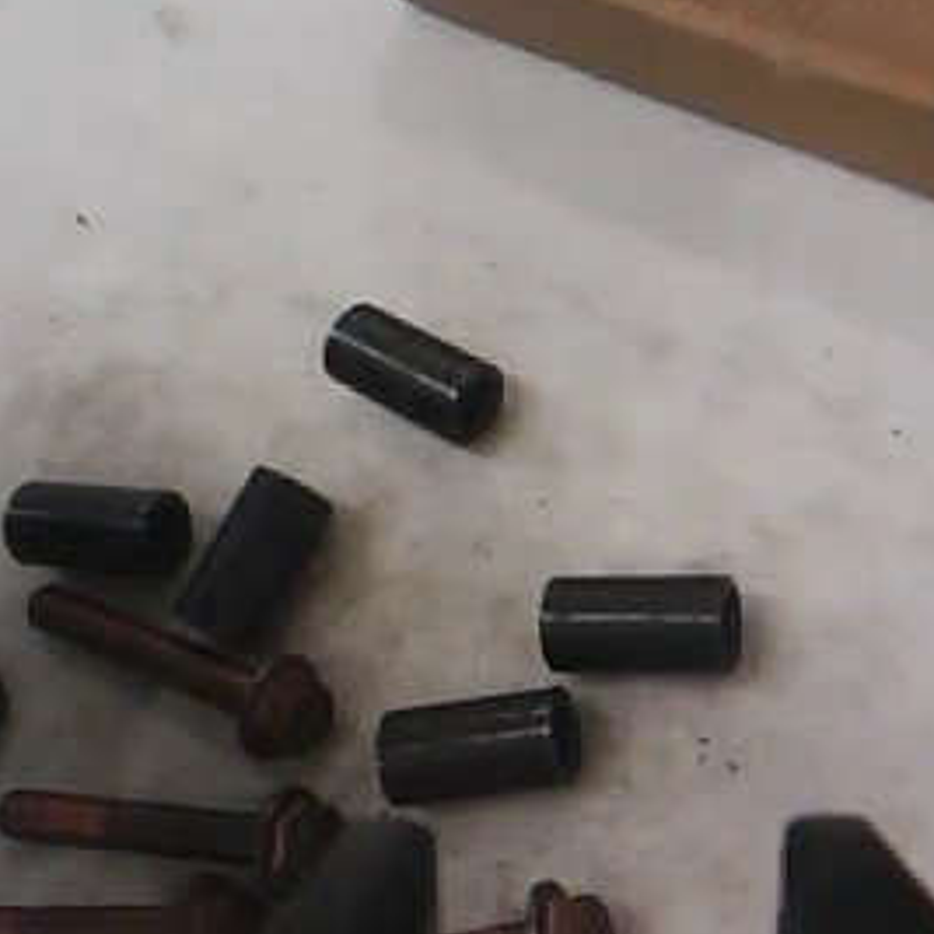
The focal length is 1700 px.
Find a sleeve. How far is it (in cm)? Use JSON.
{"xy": [473, 746], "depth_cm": 30.0}
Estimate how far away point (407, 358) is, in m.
0.335
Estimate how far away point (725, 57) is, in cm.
32.0
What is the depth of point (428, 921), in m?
0.107
